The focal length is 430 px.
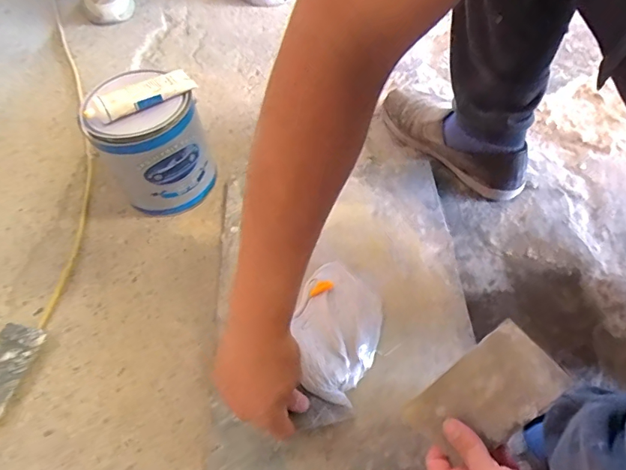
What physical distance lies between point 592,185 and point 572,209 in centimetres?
6.2

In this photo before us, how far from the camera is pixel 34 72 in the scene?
33.95 inches

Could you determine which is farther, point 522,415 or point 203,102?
point 203,102

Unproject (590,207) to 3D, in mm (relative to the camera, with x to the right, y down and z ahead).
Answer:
(423, -42, 666)

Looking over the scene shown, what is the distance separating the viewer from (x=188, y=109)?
588mm

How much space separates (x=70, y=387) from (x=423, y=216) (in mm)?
526

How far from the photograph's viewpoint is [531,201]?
680 millimetres

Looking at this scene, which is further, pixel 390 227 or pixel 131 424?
pixel 390 227

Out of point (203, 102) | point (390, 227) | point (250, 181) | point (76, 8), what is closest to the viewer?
point (250, 181)

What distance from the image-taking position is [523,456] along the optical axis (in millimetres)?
418

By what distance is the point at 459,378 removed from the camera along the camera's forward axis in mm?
419

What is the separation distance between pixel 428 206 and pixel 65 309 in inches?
21.23

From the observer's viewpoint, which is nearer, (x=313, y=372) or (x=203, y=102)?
(x=313, y=372)

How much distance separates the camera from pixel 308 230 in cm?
36.7

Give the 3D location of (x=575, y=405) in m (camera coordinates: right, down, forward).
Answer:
(0.231, 0.150, 0.385)

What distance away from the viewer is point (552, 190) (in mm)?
688

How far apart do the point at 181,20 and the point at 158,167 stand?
0.565 meters

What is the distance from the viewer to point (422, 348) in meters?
0.535

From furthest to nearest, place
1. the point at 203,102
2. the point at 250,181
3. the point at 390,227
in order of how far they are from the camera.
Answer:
the point at 203,102 → the point at 390,227 → the point at 250,181

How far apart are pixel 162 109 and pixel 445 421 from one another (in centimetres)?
50.3

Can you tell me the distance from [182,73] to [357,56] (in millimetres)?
395

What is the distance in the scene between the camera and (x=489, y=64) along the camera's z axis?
1.784 feet

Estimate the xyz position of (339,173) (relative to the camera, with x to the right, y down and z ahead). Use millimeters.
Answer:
(22, -50, 355)
